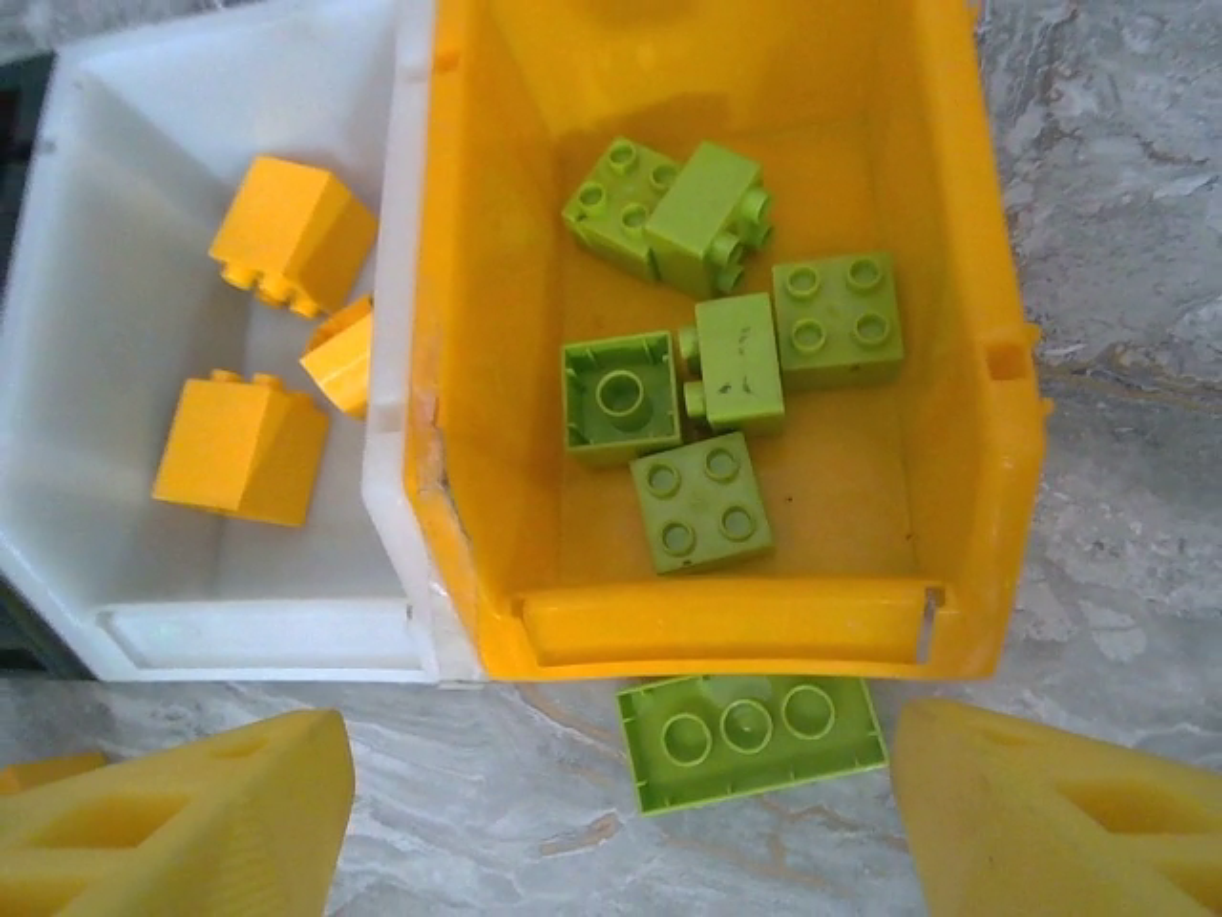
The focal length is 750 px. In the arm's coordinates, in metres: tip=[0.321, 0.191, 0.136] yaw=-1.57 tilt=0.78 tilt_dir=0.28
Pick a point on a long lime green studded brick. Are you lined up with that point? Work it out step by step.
Long lime green studded brick: at (749, 738)
Where the gripper would land if lowered vertically: (730, 712)
Error right in the picture ≈ 0.004 m
Error up in the picture ≈ -0.007 m
Picture right, in the arm's axes = (cos(yaw), sin(yaw)) = (cos(-1.57), sin(-1.57)) = (0.001, -1.000)
Picture up, in the arm's axes = (-sin(yaw), cos(yaw)) = (1.000, 0.001)
Move = error right × picture right + error up × picture up = 0.004 × (0.001, -1.000) + (-0.007) × (1.000, 0.001) = (-0.007, -0.004) m
Goal = tip + move = (0.321, 0.191) + (-0.007, -0.004) = (0.314, 0.187) m
Distance to move = √((-0.007)² + (-0.004)²) = 0.008 m
Lined up (within 0.02 m)? 0.008 < 0.02, so yes
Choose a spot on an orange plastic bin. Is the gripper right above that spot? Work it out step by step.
Orange plastic bin: at (726, 627)
Where the gripper would land if lowered vertically: (730, 712)
Error right in the picture ≈ 0.004 m
Error up in the picture ≈ 0.019 m
Picture right, in the arm's axes = (cos(yaw), sin(yaw)) = (cos(-1.57), sin(-1.57)) = (0.001, -1.000)
Picture up, in the arm's axes = (-sin(yaw), cos(yaw)) = (1.000, 0.001)
Move = error right × picture right + error up × picture up = 0.004 × (0.001, -1.000) + 0.019 × (1.000, 0.001) = (0.019, -0.004) m
Goal = tip + move = (0.321, 0.191) + (0.019, -0.004) = (0.340, 0.187) m
Distance to move = √(0.019² + (-0.004)²) = 0.019 m
Lined up (within 0.02 m)? 0.019 < 0.02, so yes
